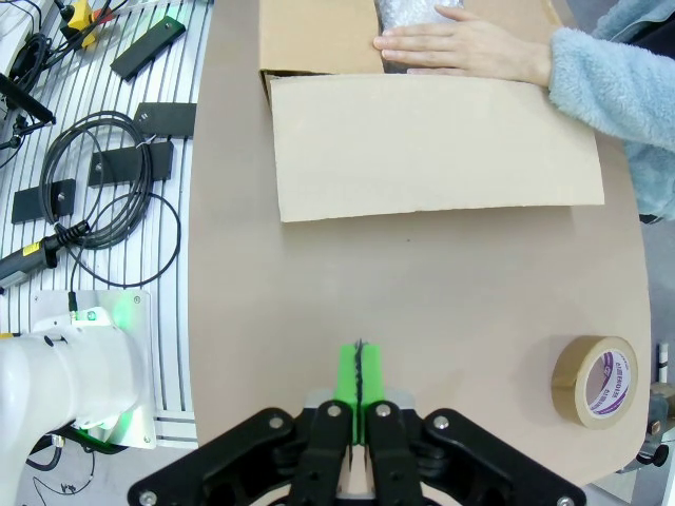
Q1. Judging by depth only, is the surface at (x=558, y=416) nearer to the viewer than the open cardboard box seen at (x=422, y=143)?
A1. No.

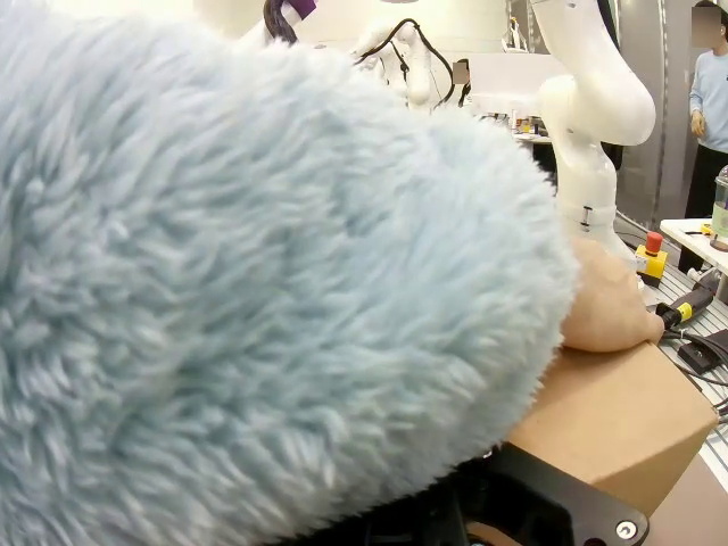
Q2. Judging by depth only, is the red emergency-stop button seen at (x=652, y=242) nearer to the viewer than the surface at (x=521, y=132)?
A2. Yes.

